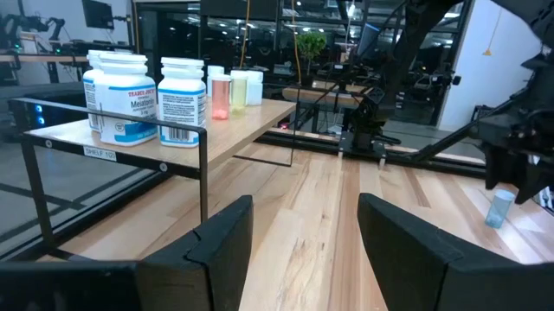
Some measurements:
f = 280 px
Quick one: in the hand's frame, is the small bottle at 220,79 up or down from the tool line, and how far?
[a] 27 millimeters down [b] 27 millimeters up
b
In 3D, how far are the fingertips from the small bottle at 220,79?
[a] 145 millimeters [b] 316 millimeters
b
